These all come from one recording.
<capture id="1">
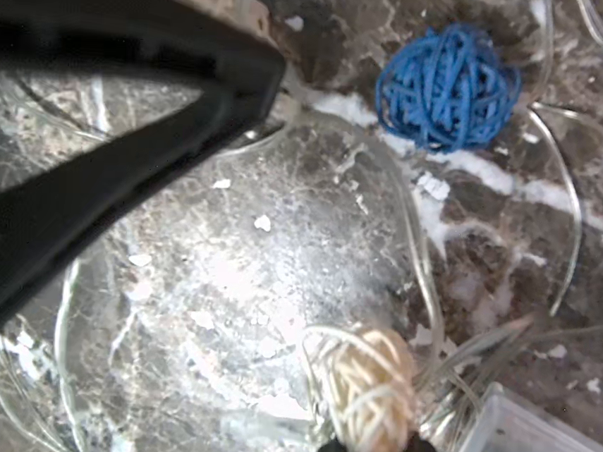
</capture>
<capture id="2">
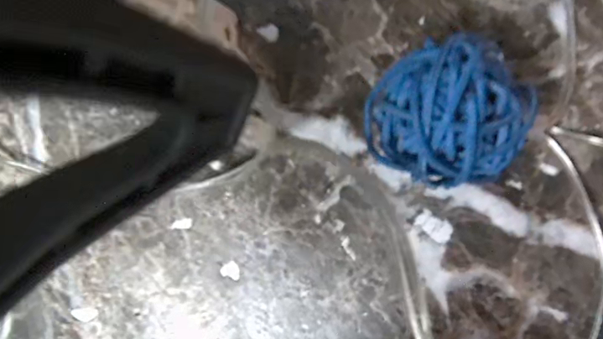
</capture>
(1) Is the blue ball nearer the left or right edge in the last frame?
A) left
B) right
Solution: B) right
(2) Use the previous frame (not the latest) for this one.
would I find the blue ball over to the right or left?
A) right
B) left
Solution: A) right
